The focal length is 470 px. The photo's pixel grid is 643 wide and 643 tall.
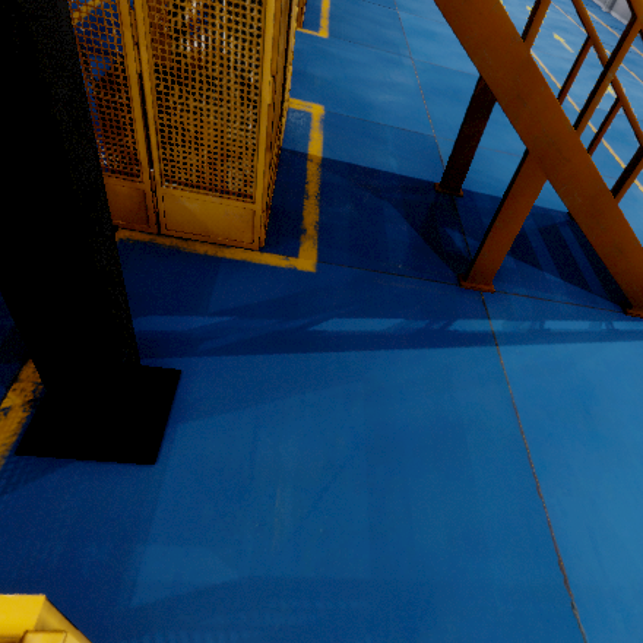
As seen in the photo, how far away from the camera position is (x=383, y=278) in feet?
16.9

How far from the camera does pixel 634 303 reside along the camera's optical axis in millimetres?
5412

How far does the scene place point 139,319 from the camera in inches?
164

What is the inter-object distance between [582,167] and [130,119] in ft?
13.2

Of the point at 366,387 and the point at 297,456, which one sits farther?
the point at 366,387

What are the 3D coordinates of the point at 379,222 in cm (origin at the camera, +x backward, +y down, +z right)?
(-595, -119, 74)

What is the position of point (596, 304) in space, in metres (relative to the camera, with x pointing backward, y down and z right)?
(-5.52, -0.20, 3.41)

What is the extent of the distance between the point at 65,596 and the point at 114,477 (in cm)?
74

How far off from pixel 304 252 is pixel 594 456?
3.53 meters

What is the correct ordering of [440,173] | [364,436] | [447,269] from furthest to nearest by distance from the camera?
[440,173]
[447,269]
[364,436]

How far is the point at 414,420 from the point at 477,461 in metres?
0.61

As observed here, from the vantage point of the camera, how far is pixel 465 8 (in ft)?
11.9

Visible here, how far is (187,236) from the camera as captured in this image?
5.06 meters

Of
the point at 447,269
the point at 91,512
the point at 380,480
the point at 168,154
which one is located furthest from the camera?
the point at 447,269

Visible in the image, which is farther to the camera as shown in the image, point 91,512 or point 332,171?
point 332,171

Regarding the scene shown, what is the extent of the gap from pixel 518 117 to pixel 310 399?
2986mm

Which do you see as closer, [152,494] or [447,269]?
[152,494]

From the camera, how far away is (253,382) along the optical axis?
12.7 ft

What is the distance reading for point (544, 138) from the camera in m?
4.19

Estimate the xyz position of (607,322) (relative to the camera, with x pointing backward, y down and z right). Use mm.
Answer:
(-5291, 11, 3420)

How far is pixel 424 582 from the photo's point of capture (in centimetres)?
286

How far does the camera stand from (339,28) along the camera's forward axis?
11574 millimetres

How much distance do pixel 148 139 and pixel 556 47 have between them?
15.8 meters
